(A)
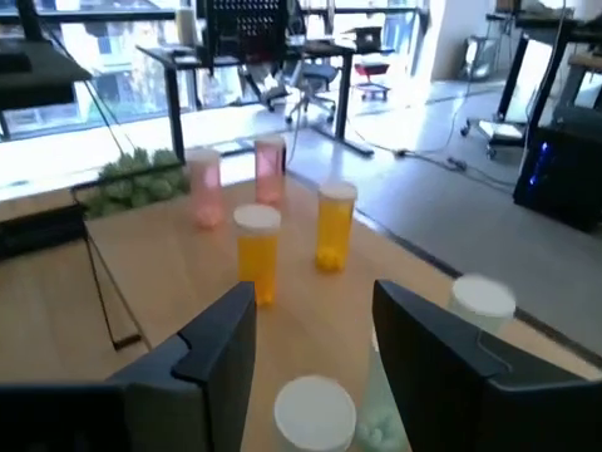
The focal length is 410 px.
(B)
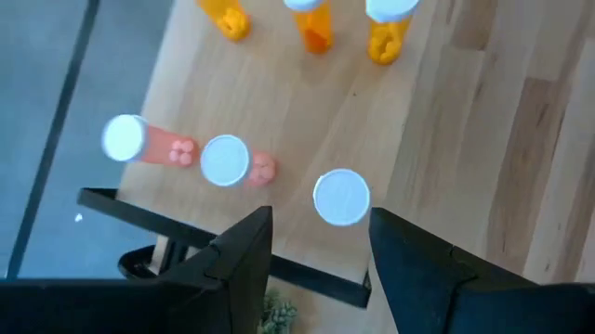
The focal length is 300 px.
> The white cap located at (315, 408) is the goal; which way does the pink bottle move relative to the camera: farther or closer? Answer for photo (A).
closer
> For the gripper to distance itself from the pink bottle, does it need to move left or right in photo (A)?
right
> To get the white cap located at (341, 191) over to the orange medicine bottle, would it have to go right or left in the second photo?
left
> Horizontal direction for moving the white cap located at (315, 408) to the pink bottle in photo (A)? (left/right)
left
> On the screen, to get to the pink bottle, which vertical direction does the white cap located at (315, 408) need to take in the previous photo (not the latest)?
up
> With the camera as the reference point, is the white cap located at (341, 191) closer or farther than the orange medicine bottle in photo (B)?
closer
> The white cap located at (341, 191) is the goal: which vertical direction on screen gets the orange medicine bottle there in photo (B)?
down
